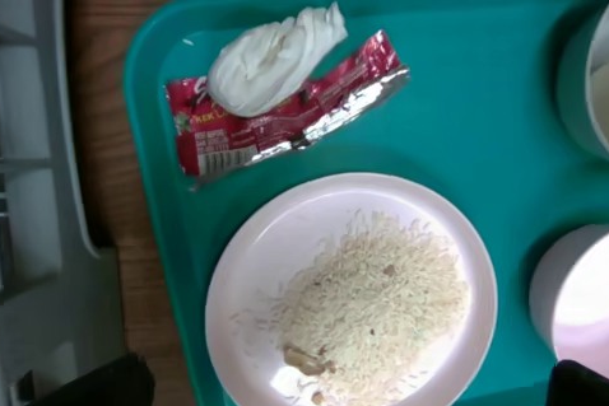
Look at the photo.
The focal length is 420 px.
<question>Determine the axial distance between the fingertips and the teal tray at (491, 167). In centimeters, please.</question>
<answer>Approx. 19.9 cm.</answer>
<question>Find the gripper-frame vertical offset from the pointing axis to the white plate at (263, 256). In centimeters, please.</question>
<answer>It's 5.2 cm down.</answer>
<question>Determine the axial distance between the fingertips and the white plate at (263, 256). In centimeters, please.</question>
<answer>Approx. 14.7 cm.</answer>
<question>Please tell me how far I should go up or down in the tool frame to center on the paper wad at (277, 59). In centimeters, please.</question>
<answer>Shift 5.8 cm up.</answer>
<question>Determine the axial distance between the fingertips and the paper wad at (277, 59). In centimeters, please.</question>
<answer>Approx. 16.3 cm.</answer>
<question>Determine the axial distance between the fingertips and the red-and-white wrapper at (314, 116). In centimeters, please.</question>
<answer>Approx. 16.3 cm.</answer>
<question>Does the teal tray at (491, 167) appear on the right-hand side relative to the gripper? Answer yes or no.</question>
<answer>yes</answer>
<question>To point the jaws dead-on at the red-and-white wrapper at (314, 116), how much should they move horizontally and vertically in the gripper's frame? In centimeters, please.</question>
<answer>Go 2.0 cm left and 2.8 cm up.</answer>
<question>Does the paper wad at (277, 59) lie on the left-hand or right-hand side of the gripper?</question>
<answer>Looks like left.</answer>
